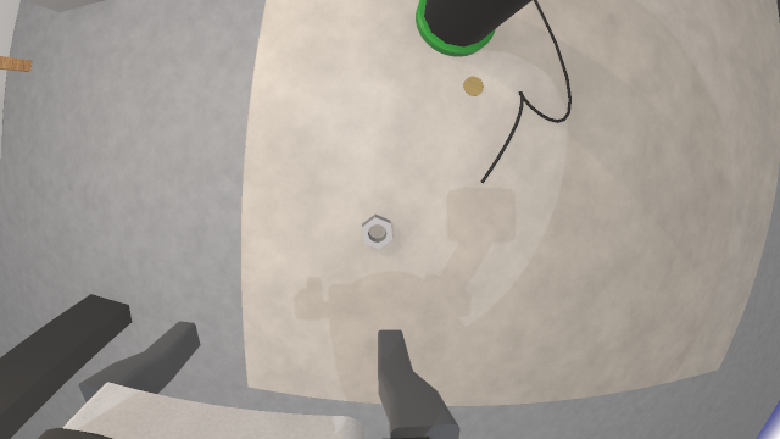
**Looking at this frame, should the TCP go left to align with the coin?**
No.

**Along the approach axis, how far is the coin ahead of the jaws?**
About 0.272 meters.

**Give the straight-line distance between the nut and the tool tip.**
About 0.269 meters.

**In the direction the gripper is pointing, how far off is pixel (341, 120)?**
About 0.272 meters.

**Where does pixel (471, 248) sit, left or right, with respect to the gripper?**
Right.

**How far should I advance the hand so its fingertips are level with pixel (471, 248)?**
About 0.277 meters.

